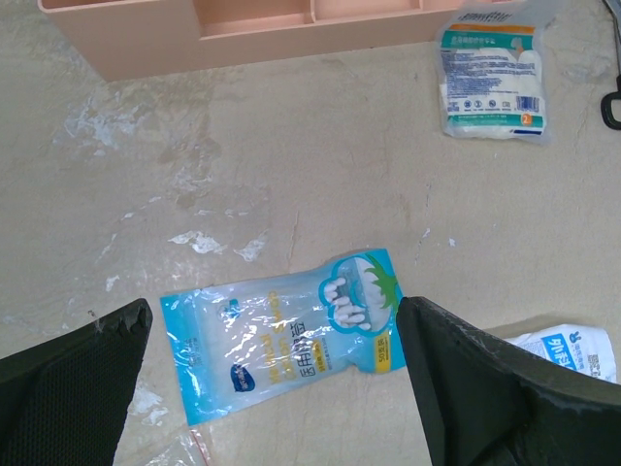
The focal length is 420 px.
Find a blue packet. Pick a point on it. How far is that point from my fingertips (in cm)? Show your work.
Where the fingertips would meet: pixel (282, 307), depth ≈ 14.8 cm
Blue packet: pixel (268, 334), depth ≈ 29.9 cm
Ahead = object depth - fingertip depth = 29.9 - 14.8 = 15.1 cm
Right of the fingertips ≈ -1.8 cm
Down from the fingertips ≈ 4.5 cm
Total distance = √(ahead² + right² + down²) = √(15.1² + (-1.8)² + 4.5²) = 15.9 cm
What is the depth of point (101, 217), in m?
0.310
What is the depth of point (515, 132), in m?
0.329
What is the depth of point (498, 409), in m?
0.087
